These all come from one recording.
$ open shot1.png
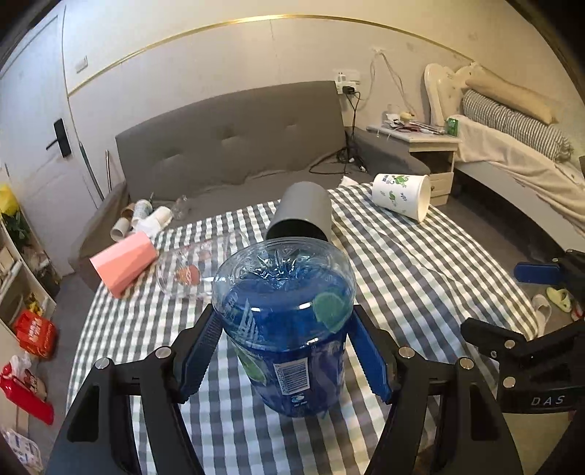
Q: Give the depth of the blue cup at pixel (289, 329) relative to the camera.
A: Around 8.5 cm.
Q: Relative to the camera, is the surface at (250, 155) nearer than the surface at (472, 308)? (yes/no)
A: No.
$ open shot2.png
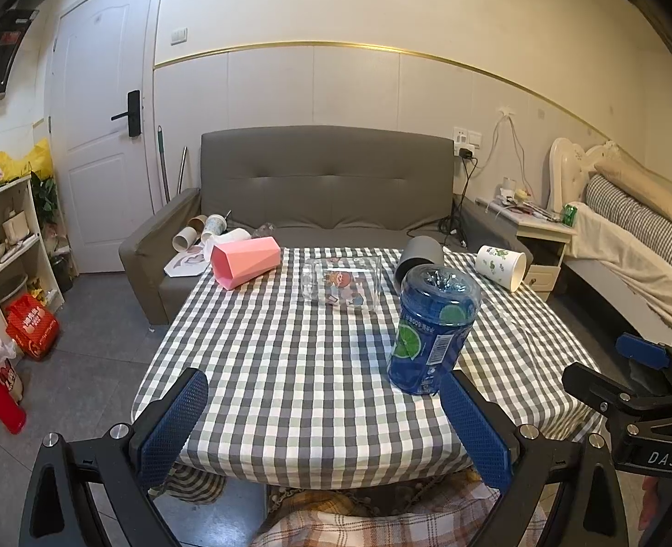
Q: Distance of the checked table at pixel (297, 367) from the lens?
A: Around 27.4 cm.
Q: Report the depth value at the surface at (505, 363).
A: Around 28.3 cm.
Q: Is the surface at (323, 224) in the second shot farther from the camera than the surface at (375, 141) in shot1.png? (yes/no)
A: Yes.
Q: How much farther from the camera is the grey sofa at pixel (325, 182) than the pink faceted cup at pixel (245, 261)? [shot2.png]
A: Around 78.8 cm.
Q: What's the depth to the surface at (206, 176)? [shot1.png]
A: Around 98.9 cm.
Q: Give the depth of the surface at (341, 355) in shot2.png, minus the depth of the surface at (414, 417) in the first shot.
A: 25.1 cm.
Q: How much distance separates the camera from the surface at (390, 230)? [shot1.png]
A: Around 28.9 cm.
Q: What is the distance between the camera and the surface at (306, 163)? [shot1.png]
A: Around 105.2 cm.
